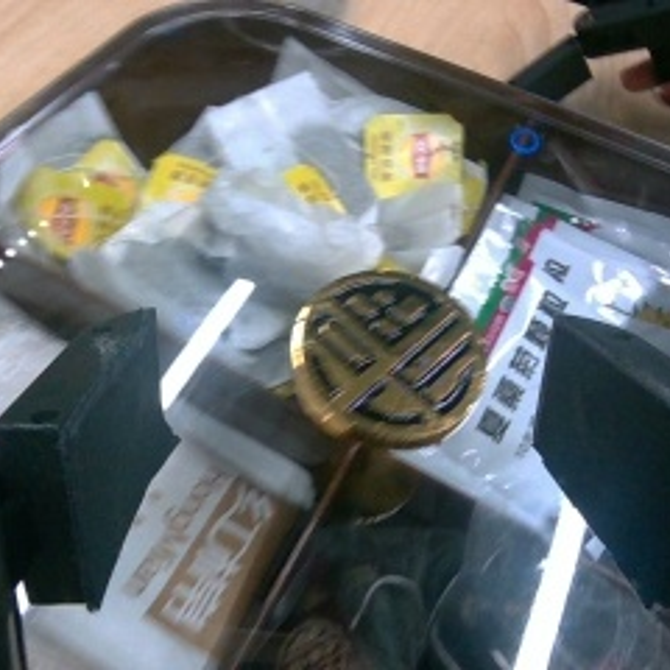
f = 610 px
(1) A rangefinder aimed at the yellow tag at pixel [411, 140] accidentally measured the round gold medallion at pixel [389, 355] instead. Is the resulting reading for the yellow tag at pixel [411, 140] too low or too high?
Solution: Too low
(2) If rows were numbered upward starting from the bottom edge, which of the round gold medallion or the yellow tag at pixel [411, 140] would be in a higher-numbered row?
Solution: The yellow tag
